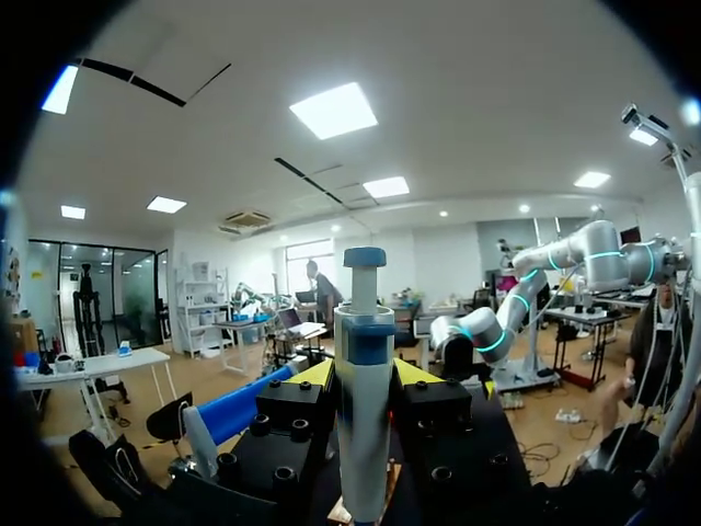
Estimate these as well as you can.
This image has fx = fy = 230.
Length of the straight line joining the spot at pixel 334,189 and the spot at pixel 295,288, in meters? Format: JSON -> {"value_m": 3.69}
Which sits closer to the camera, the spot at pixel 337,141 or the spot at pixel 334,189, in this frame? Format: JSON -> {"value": "spot at pixel 337,141"}
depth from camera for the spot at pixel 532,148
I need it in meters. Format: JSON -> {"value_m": 1.97}
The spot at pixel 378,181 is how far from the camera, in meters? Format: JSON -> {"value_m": 3.09}
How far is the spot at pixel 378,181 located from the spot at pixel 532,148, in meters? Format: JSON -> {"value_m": 2.20}
